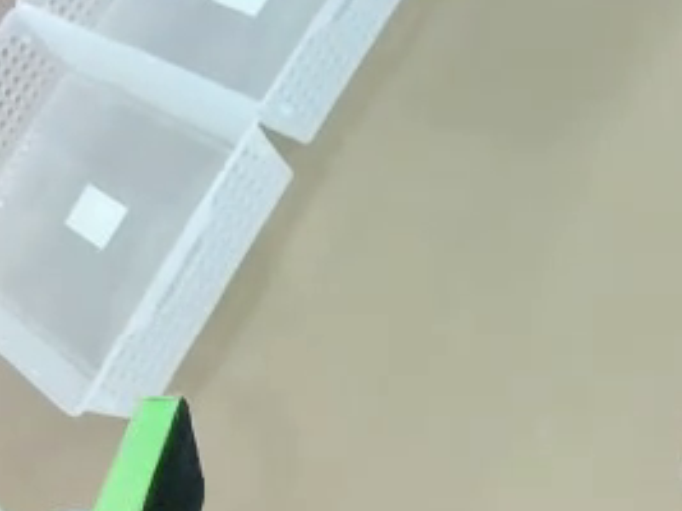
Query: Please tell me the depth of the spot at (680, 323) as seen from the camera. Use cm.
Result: 47.7 centimetres.
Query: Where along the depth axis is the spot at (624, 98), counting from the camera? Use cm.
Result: 53.6 centimetres.
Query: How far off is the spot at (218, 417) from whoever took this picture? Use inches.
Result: 22.8 inches.
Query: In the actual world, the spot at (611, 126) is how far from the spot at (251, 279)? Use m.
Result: 0.248 metres.
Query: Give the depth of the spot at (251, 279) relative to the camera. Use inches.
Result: 23.8 inches.
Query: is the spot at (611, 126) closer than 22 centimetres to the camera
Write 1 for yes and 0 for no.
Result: 0
